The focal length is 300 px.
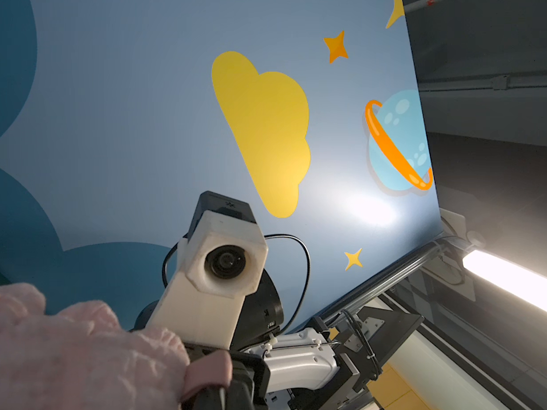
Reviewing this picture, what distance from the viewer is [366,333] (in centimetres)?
77.7

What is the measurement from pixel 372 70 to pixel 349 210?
0.951ft

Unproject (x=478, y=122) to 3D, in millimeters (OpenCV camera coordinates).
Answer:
(1183, -451, 1998)

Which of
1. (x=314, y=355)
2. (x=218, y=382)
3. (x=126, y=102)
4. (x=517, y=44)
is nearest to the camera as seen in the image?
(x=218, y=382)

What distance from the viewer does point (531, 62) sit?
6.682 ft

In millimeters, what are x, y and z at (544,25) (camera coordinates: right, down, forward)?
(1432, -906, 1918)

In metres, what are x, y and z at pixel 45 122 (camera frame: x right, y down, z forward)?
(-0.389, -0.132, 0.459)

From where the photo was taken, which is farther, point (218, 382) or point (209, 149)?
point (209, 149)

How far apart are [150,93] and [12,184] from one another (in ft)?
0.940

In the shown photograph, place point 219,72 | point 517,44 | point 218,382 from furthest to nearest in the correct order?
point 517,44
point 219,72
point 218,382

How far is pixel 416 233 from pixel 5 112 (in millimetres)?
933

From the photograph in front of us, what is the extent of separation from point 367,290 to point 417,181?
0.284 meters

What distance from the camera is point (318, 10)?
1.972 ft

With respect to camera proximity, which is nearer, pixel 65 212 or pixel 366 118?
pixel 65 212

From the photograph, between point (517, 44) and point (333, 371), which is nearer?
point (333, 371)

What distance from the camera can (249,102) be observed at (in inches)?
23.40

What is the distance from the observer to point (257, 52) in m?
0.574

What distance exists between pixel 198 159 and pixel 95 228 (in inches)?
9.54

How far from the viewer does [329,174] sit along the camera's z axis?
71.1 cm

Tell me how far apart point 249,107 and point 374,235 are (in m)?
0.445

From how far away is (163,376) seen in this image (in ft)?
0.285

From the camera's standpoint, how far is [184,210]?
1.985ft

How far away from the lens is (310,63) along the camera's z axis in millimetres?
622
